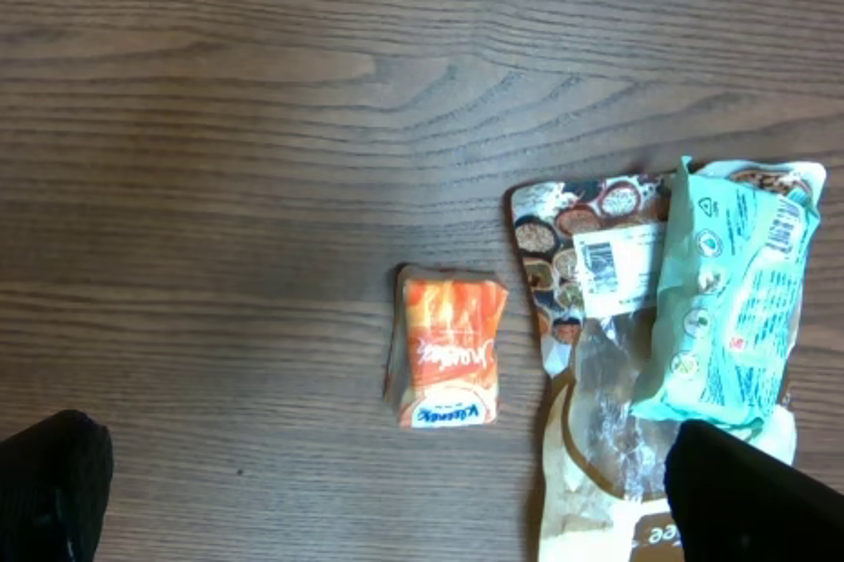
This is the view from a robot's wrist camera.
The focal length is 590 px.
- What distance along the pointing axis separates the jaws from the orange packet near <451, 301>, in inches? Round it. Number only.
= 6
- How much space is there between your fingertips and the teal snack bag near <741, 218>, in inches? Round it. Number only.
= 9
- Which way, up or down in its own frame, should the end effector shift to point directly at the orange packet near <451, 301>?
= down
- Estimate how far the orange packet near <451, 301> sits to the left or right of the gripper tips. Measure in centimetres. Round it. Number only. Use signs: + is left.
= -3
